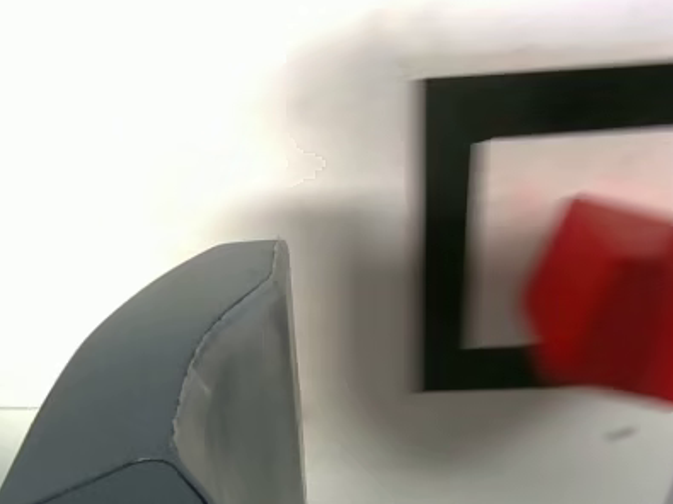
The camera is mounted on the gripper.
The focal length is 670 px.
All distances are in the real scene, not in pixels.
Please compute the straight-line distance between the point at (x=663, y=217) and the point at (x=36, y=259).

about 7.6 inches

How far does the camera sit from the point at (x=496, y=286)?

about 8.4 inches

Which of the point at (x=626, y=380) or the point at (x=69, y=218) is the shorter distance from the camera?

the point at (x=626, y=380)

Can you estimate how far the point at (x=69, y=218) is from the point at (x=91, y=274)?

about 0.8 inches

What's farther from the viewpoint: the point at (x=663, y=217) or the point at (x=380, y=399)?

the point at (x=380, y=399)

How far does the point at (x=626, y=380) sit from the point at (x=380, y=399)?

about 3.3 inches

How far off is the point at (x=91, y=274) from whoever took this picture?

about 8.4 inches

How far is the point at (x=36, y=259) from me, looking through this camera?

about 8.3 inches

